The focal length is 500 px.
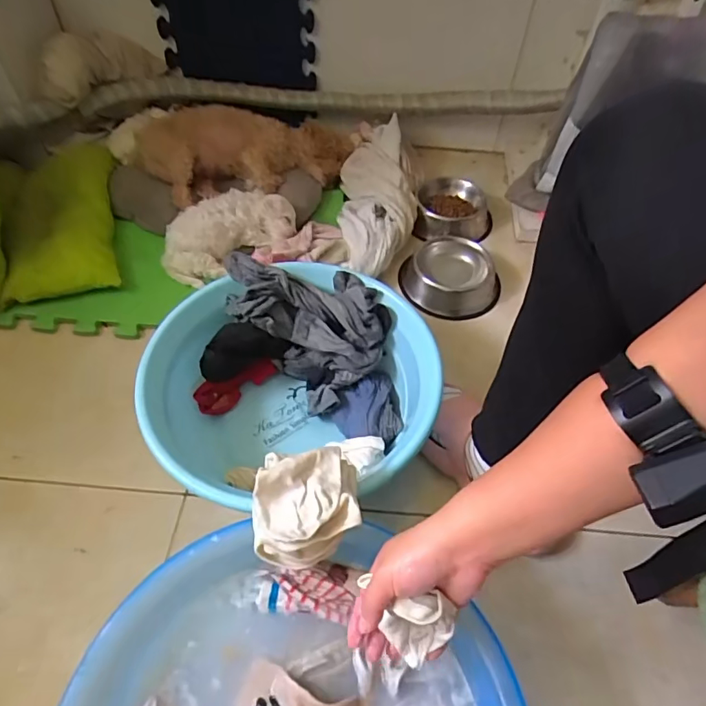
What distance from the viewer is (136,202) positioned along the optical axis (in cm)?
91.4

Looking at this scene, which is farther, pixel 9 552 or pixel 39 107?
pixel 39 107

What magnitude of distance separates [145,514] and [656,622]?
0.588 meters

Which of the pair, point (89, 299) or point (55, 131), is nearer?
point (89, 299)

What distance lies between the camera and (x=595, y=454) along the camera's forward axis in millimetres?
314

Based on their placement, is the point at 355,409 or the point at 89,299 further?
the point at 89,299

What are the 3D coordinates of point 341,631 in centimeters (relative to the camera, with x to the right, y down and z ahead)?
(-1.1, 26.1, 46.6)

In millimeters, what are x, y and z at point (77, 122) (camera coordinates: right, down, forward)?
(-534, -446, 964)

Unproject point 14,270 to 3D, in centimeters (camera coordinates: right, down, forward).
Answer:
(-50.9, -12.4, 75.0)

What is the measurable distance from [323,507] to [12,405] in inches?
21.25

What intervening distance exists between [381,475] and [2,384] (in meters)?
0.588

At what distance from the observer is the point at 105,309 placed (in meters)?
0.791

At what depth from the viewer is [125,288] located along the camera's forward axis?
2.661ft

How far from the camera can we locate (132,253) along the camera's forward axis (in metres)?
0.866

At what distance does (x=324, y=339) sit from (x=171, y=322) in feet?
0.627

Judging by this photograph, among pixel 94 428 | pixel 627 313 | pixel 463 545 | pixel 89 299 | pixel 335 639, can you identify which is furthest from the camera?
pixel 89 299

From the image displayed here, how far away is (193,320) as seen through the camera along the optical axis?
2.096ft

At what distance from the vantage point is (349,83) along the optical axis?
1.217 meters

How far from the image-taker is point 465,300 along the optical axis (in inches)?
31.54

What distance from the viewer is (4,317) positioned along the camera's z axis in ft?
2.525

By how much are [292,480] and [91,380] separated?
44.5 centimetres

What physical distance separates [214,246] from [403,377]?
0.396 meters

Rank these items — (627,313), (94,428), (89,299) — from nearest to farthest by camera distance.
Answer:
(627,313)
(94,428)
(89,299)
